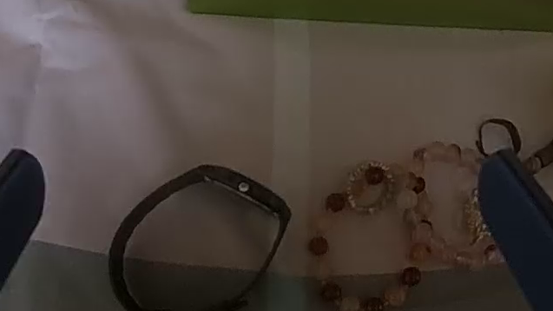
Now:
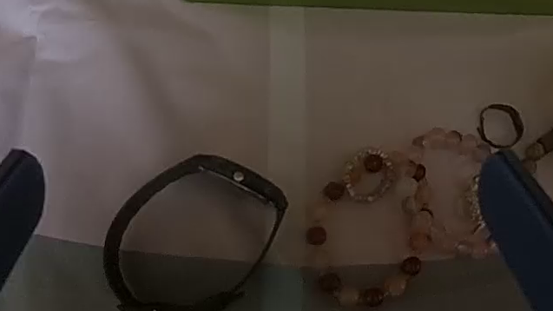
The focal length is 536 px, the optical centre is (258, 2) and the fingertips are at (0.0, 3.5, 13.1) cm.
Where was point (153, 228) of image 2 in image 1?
[158, 238]
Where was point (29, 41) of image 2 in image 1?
[34, 48]
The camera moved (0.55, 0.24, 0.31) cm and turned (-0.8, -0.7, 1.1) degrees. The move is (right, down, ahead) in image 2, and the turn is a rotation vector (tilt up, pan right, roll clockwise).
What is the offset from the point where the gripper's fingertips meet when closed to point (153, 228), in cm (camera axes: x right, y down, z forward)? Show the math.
Same point in image 1: (158, 238)
Lens distortion: significant, but it mostly cancels in the depth
With the camera's turn undone = (158, 238) rotated by (0.8, 0.7, -1.1) degrees = (170, 230)
Shift in x = 170 − 153 = 17 px
Pixels from centre = 170 − 258 = -88 px
Depth = (focal length × move right − pixels from centre × move ahead) ÷ shift = (536 × 0.55 − (-88) × 0.31) ÷ 17 = (294.8 − (-27.28)) ÷ 17 = 322.08 ÷ 17 = 18.9 cm
Right of the camera ≈ -4.0 cm
Down from the camera ≈ 8.7 cm
From the fingertips = (right, down, depth) − fingertips = (-4.0, 8.7, 18.9) − (0.0, 3.5, 13.1) = (-4.0, 5.2, 5.8) cm
Would the fingertips close on that exact spot? no
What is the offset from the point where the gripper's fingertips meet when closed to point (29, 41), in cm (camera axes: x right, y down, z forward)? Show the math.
Same point in image 1: (34, 48)
Lens distortion: too large to triangulate
Depth ≈ 23.4 cm
Right of the camera ≈ -10.7 cm
Down from the camera ≈ 1.8 cm
From the fingertips = (right, down, depth) − fingertips = (-10.7, 1.8, 23.4) − (0.0, 3.5, 13.1) = (-10.7, -1.7, 10.3) cm
Would the fingertips close on that exact spot? no
